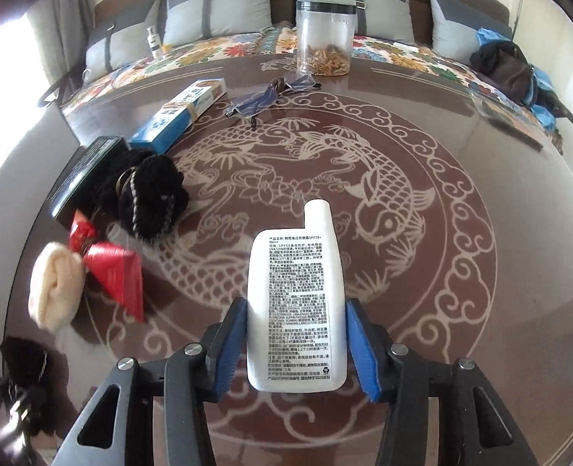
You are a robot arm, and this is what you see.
Prompt: For this image, determine the depth of the spot at pixel 225,59. Reply in plain English.
Response: Seen from the camera, the spot at pixel 225,59 lies at a depth of 36.3 cm.

Prompt: Along the viewing direction, how far away is the spot at pixel 465,378? Reply in plain English.
Response: The spot at pixel 465,378 has a depth from the camera of 4.9 cm.

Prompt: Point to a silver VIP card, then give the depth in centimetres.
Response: This photo doesn't show any silver VIP card.

Prompt: What is the depth value of the blue-white carton? Reply in plain English.
Response: Measured from the camera, the blue-white carton is 20.8 cm away.

